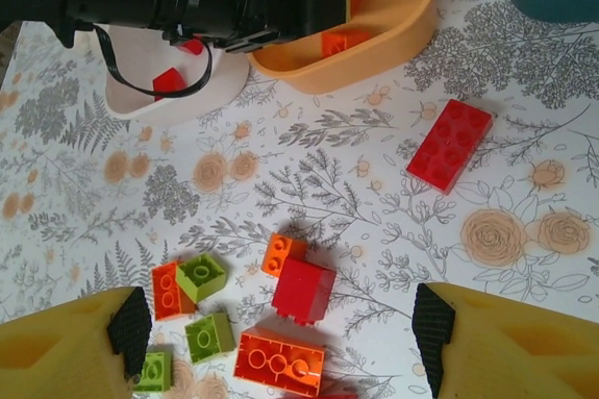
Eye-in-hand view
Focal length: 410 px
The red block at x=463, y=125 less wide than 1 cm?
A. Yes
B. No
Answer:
B
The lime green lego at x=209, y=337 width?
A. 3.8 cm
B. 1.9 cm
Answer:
A
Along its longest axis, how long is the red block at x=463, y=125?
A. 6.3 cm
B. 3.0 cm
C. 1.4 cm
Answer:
A
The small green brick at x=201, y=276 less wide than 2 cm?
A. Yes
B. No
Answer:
B
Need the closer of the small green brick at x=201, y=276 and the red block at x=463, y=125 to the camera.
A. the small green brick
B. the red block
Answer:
B
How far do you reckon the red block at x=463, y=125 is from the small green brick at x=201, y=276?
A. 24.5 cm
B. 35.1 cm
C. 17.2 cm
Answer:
A
